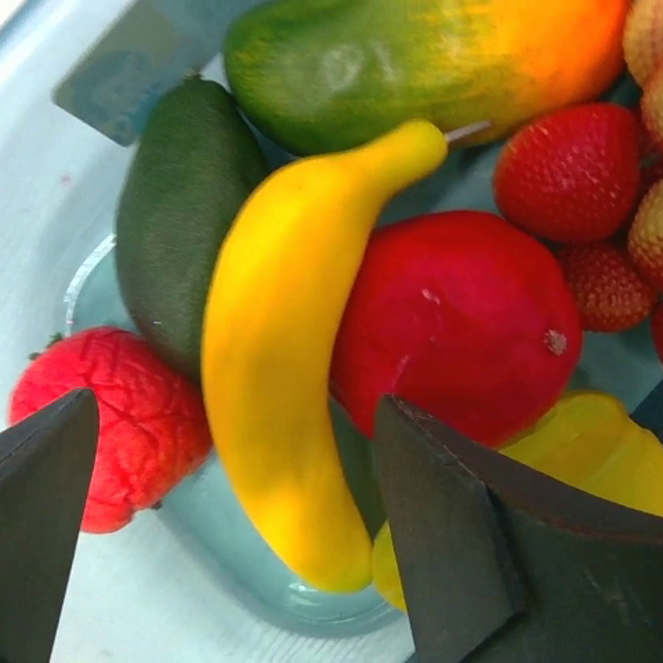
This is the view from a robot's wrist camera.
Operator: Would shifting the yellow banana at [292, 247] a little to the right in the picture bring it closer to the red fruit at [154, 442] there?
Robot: No.
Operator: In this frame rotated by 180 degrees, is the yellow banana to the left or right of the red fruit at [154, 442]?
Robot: Left.
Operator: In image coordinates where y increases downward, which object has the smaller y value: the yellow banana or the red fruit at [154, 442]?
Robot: The yellow banana.
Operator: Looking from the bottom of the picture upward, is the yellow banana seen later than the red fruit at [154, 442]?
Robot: Yes.
